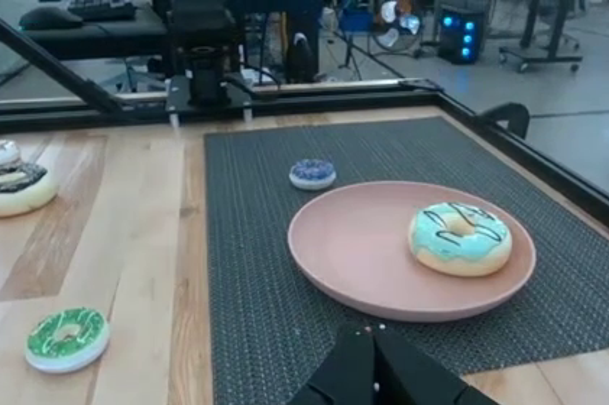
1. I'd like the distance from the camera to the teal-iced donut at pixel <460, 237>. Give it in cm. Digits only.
36.2
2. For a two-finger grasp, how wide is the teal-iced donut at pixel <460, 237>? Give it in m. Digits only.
0.079
